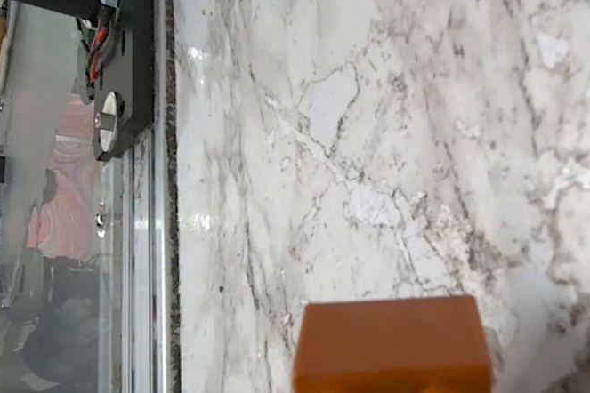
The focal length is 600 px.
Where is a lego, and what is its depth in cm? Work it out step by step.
Location: (393, 362)
Edge pixels: (292, 383), (492, 373)
Span in pixels = √((492 − 292)² + (383 − 373)²) = 200 px
Actual span ≈ 3.0 cm
Depth = focal length × actual span / span in pixels = 600 × 3.0 / 200 = 9.0 cm
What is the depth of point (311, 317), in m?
0.105
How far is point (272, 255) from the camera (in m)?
0.199
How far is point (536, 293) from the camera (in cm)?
11.6
